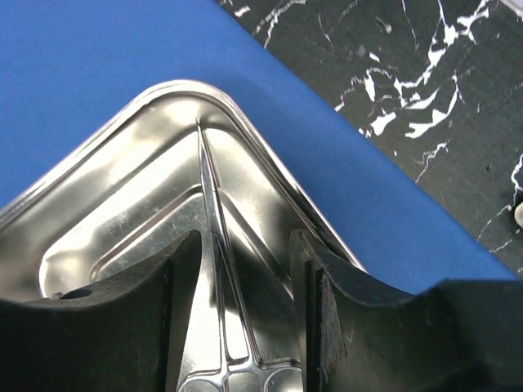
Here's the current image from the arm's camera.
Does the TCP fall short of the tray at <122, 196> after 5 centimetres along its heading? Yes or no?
No.

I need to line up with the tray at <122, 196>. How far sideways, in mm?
Left: 67 millimetres.

